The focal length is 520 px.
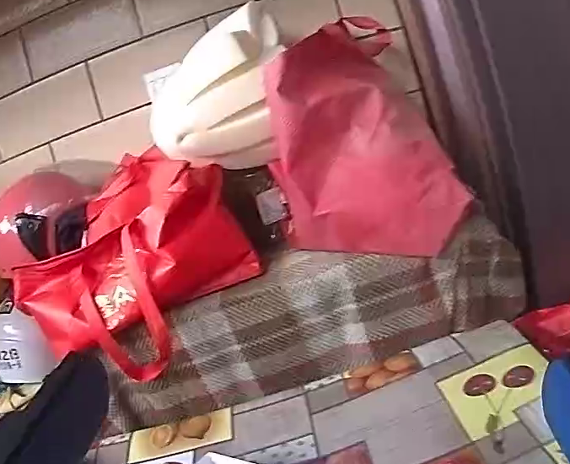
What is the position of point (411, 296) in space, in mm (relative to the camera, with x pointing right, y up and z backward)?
(176, -92, -715)

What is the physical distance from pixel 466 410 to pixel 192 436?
352mm

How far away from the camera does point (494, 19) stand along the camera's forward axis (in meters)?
0.64

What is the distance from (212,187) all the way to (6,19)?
659 mm

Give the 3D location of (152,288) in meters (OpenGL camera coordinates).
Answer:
(-0.190, -0.082, -0.725)

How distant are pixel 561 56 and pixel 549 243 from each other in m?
0.28

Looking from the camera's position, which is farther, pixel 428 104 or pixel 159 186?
pixel 428 104

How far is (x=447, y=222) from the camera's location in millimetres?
669

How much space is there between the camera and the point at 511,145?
689mm

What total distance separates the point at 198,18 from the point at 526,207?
2.357 ft

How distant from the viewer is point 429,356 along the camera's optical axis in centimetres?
63.5

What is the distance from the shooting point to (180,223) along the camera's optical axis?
74.9 cm

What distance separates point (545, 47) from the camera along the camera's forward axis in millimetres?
645

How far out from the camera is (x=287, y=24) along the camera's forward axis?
38.88 inches

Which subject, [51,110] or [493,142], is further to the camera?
[51,110]

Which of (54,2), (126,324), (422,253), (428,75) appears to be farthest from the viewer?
(54,2)

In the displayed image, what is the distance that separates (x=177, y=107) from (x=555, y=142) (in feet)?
1.89

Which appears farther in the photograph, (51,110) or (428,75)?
(51,110)

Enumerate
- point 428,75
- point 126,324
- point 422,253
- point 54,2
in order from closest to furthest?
point 422,253
point 126,324
point 428,75
point 54,2

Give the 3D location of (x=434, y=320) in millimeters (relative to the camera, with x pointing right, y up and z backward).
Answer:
(212, -127, -716)

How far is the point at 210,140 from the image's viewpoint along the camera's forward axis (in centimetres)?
80.1

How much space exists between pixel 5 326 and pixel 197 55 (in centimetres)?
61.2

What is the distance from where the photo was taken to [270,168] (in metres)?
0.90
